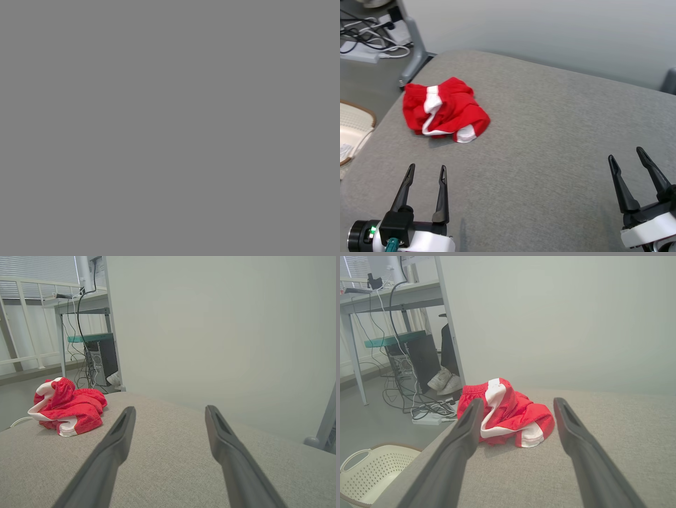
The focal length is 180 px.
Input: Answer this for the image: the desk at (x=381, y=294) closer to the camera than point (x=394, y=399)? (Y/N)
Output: Y.
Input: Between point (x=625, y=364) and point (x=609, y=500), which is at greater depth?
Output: point (x=625, y=364)
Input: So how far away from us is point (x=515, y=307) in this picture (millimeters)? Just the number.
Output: 733
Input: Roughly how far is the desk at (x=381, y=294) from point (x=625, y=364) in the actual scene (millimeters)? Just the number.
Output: 1185
